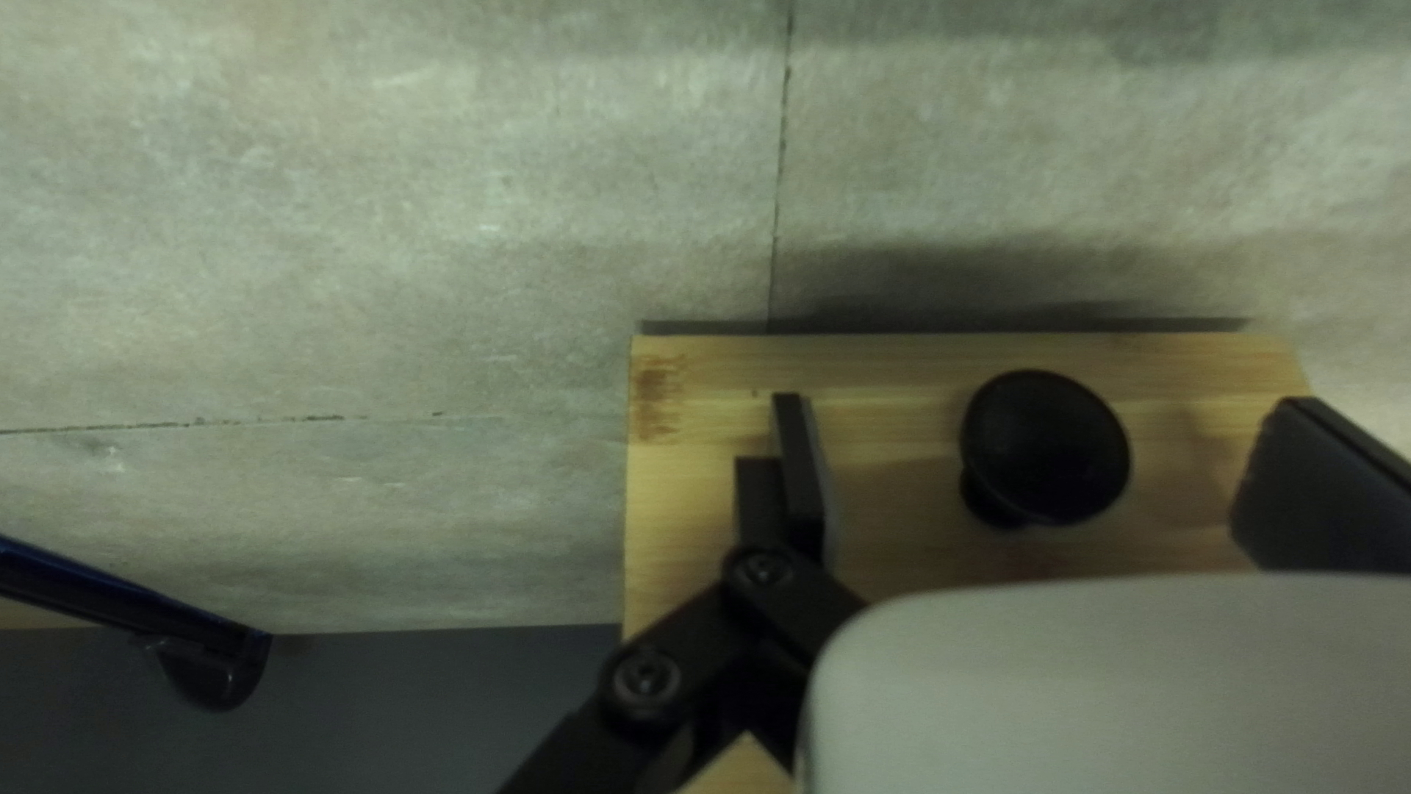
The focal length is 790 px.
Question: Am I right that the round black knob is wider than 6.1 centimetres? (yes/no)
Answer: No.

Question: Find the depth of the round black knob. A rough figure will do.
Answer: 16 centimetres.

